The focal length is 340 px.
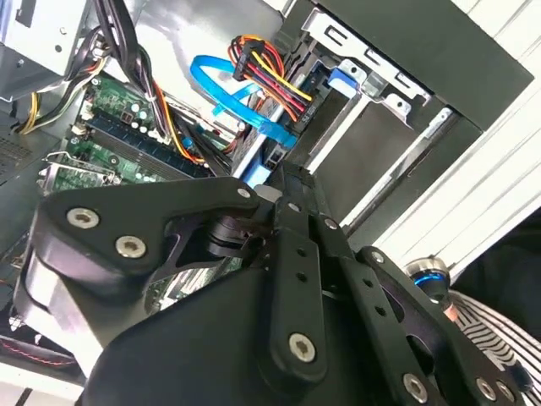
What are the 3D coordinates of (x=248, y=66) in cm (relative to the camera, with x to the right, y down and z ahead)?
(-1.2, -7.9, 19.6)

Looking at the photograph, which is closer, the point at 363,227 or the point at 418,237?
the point at 363,227

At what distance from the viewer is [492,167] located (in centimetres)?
40.1

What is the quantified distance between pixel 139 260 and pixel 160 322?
1.4cm

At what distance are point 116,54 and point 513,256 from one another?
799 millimetres

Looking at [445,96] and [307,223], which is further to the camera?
[445,96]

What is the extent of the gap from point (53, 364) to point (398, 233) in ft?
1.383

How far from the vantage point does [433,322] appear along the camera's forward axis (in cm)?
9.6

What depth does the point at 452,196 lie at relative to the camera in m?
0.423

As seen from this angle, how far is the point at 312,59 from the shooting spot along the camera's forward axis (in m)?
0.207

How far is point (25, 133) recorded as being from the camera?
1.110 feet

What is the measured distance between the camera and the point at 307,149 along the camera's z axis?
0.220 m

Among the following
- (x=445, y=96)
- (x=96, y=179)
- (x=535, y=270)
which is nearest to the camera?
(x=445, y=96)

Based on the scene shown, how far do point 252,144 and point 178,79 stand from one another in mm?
160

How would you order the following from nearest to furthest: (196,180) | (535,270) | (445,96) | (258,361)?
(258,361)
(196,180)
(445,96)
(535,270)

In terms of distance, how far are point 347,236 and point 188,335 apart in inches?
7.22

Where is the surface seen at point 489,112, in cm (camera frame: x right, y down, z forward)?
(12.4, -5.0, 18.7)

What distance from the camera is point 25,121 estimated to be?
324mm

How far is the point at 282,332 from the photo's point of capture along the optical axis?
63mm

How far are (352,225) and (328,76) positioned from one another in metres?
0.099

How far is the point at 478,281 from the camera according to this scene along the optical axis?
757 mm

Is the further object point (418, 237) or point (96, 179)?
point (418, 237)

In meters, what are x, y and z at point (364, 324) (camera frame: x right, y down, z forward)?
(0.023, 0.029, 0.079)
